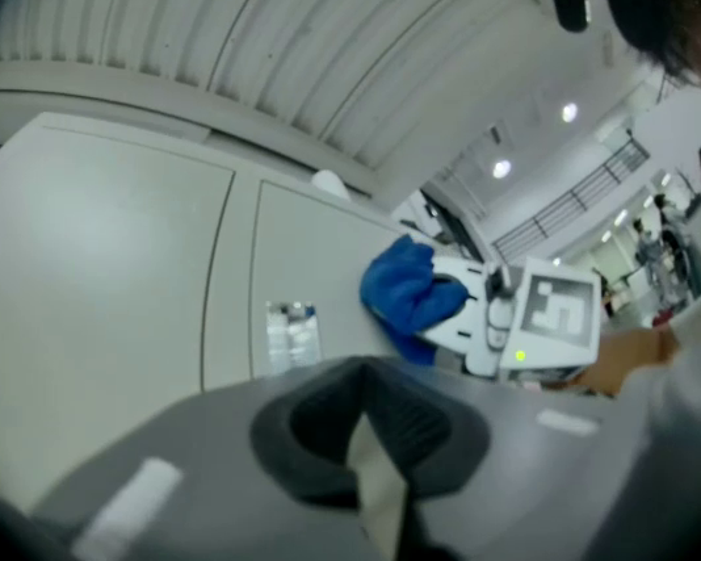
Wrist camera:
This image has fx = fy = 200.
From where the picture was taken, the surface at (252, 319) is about 140 mm away.
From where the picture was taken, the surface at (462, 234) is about 4281 mm away.
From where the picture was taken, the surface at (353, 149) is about 1211 mm away.
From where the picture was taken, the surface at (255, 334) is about 137 mm away.
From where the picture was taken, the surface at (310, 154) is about 1028 mm away.
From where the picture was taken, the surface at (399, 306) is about 156 mm away.
